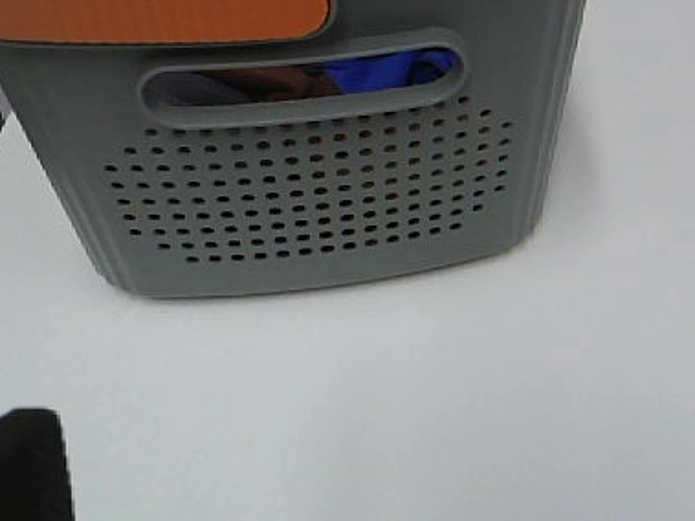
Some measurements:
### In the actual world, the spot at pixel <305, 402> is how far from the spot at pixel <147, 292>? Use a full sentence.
As the crow flies, the spot at pixel <305, 402> to the spot at pixel <147, 292> is 96 millimeters.

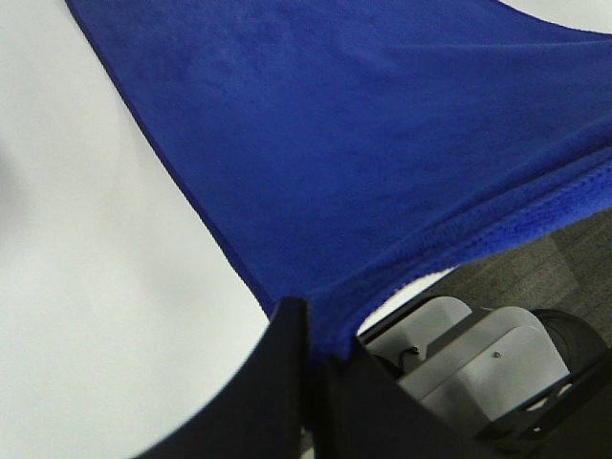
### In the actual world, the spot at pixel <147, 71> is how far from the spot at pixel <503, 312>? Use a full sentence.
As the crow flies, the spot at pixel <147, 71> to the spot at pixel <503, 312> is 567 millimeters.

